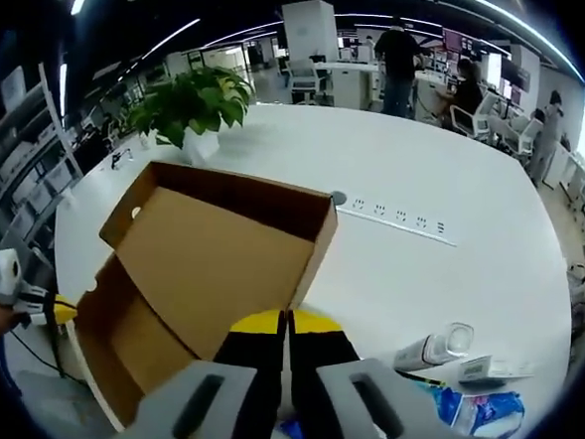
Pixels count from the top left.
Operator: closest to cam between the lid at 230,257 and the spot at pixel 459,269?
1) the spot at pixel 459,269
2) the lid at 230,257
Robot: 2
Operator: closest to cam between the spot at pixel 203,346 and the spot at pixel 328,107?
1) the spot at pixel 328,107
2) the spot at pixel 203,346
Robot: 2
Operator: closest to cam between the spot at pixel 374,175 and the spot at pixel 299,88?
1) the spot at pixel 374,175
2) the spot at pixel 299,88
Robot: 1
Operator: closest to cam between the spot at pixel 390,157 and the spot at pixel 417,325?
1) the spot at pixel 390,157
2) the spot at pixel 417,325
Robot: 2
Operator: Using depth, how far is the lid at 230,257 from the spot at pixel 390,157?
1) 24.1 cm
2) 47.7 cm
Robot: 2
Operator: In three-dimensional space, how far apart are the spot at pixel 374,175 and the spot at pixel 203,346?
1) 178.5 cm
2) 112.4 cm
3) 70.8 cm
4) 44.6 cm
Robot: 4
